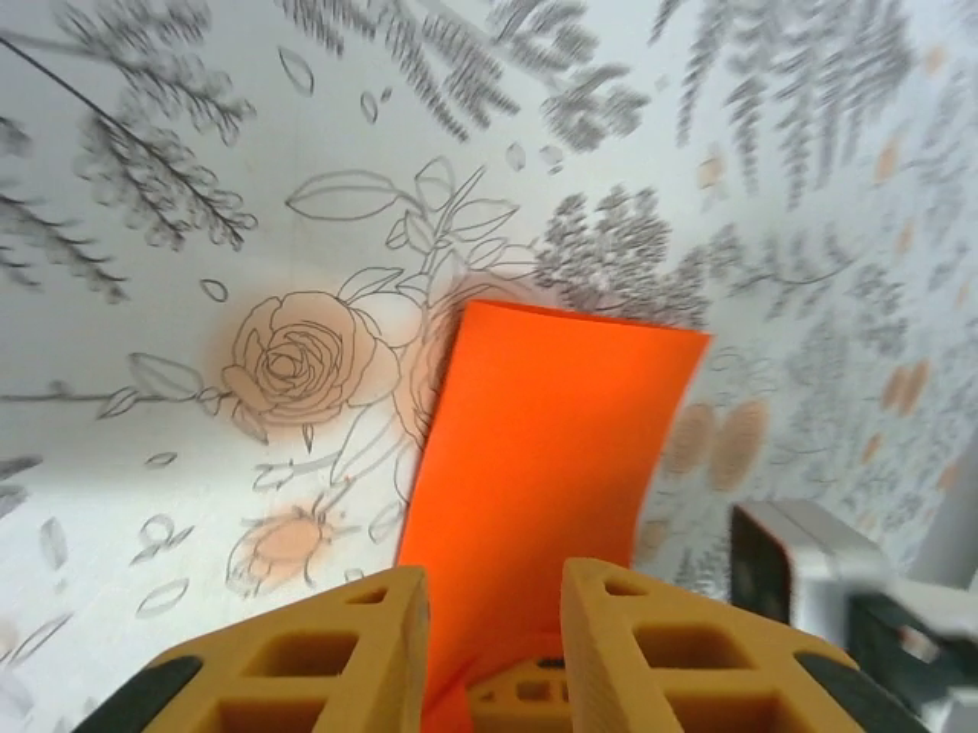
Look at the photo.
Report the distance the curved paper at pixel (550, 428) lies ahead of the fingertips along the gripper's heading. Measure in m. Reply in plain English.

In the gripper's forward direction, the gap from the tips to the curved paper at pixel (550, 428) measures 0.065 meters.

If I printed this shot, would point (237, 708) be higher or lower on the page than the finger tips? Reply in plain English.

In the shot, point (237, 708) appears lower than the finger tips.

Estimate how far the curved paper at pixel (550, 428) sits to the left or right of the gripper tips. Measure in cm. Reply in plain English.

The left-right offset of the curved paper at pixel (550, 428) with respect to the end effector is 1.5 centimeters right.

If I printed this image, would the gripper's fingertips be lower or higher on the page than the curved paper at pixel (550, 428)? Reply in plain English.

The gripper's fingertips are lower in the image.

